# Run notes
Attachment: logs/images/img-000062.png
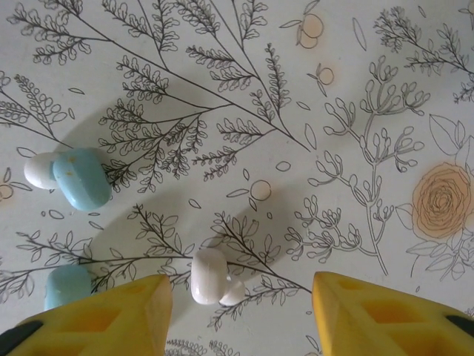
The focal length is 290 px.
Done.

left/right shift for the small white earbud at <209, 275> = left by 1.2 cm
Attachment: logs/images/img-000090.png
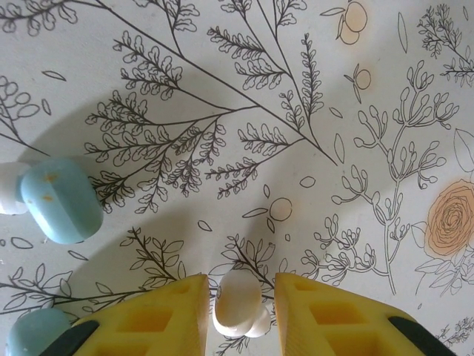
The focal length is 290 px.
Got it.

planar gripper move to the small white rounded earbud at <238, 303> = left by 0.2 cm and down by 0.5 cm
